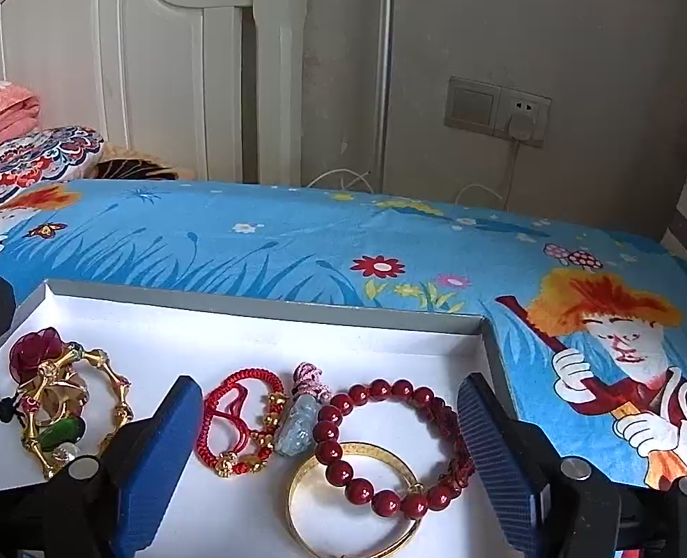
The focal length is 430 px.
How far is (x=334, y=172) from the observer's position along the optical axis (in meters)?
0.81

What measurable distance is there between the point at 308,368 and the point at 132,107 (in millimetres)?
888

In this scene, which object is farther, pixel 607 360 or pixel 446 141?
pixel 446 141

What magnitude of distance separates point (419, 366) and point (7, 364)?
253 mm

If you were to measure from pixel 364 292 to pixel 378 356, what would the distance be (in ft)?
0.24

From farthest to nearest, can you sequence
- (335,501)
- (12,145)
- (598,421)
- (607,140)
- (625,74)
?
(12,145)
(607,140)
(625,74)
(598,421)
(335,501)

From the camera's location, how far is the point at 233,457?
0.18 meters

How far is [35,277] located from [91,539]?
334 mm

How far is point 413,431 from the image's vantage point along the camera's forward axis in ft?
0.67

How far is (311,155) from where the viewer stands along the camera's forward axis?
0.81 meters

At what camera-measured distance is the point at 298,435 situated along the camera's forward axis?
18.1cm

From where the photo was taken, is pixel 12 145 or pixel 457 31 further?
pixel 12 145

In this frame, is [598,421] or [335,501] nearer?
[335,501]

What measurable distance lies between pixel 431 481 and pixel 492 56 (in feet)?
2.15

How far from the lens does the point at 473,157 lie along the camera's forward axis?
2.313 feet

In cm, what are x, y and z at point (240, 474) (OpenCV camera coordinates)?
(-4.7, 9.0, 18.0)

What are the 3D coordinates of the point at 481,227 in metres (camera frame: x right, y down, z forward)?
(0.136, -0.051, 0.407)

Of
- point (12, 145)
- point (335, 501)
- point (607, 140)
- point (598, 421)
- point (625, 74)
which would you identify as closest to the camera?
point (335, 501)

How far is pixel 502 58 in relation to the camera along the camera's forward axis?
60.1 cm

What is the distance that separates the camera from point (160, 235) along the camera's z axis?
361 millimetres

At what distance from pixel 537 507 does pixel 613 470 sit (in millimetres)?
172

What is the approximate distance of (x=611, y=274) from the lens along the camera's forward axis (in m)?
0.35

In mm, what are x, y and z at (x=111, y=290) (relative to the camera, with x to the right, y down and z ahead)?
(-147, 7, 245)
